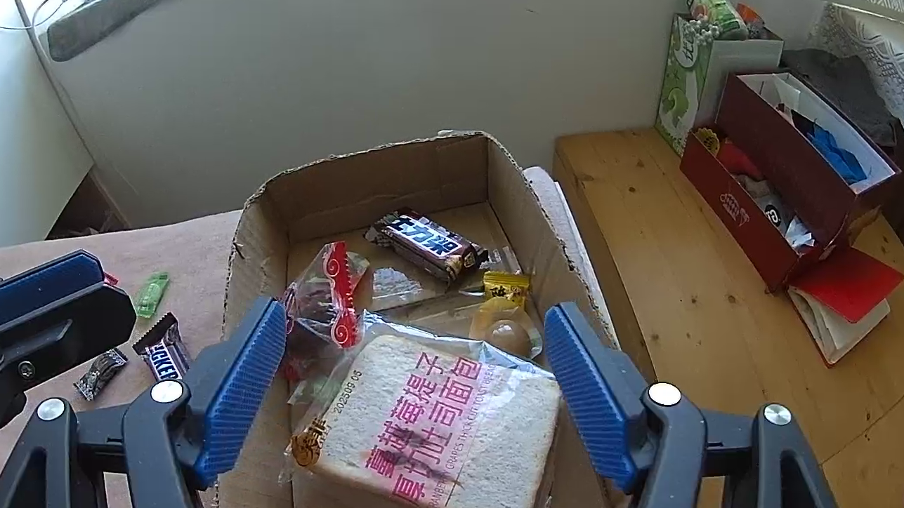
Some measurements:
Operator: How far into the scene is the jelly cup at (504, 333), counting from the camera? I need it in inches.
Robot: 8.7 inches or so.
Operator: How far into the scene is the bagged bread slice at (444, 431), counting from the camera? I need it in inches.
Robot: 6.4 inches or so.
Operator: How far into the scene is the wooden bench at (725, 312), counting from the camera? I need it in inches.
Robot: 17.9 inches or so.
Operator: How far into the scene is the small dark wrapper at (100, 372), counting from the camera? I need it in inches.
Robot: 9.4 inches or so.
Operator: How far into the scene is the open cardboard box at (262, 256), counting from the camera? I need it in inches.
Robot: 10.6 inches or so.
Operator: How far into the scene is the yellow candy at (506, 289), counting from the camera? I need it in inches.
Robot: 9.8 inches or so.
